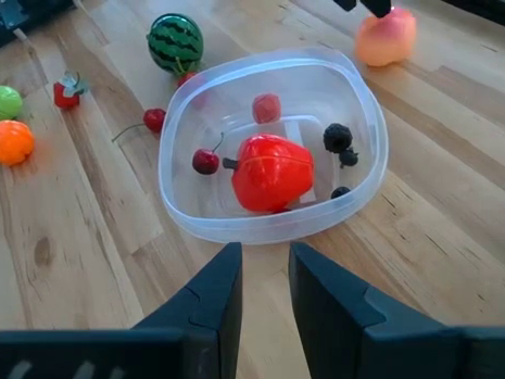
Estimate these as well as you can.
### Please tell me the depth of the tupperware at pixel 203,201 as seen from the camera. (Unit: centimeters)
31.5cm

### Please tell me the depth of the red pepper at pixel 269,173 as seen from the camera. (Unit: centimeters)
26.0cm

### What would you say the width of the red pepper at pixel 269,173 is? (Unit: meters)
0.060m

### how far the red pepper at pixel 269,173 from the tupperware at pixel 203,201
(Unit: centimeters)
8.0cm

